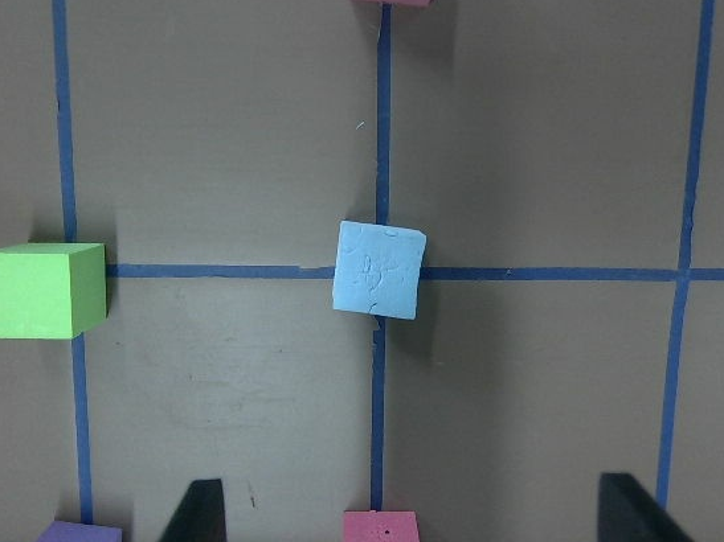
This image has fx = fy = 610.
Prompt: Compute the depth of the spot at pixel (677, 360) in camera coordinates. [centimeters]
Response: It's about 49.7 centimeters away.

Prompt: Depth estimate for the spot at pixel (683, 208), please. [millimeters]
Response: 478 millimeters, roughly.

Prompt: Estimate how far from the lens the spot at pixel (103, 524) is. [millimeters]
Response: 508 millimeters or so.

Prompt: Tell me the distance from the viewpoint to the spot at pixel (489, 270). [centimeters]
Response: About 48.1 centimeters from the camera.

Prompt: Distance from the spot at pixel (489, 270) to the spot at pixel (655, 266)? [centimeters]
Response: Roughly 13.3 centimeters.

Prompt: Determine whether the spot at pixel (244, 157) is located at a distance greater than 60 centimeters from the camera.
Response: No.

